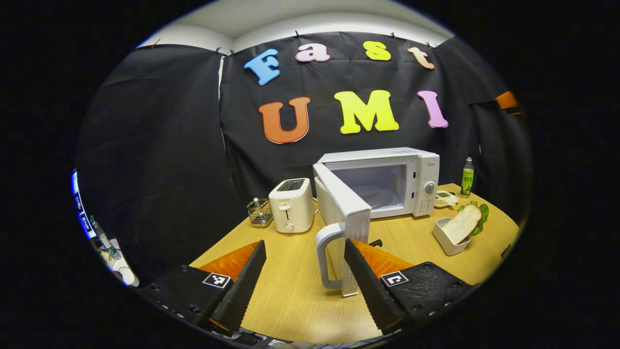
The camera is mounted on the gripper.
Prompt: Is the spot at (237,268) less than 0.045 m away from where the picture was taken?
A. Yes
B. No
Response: B

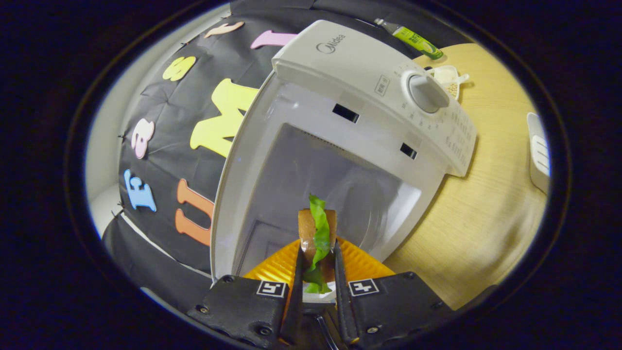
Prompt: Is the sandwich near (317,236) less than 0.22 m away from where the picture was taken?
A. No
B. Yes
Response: B

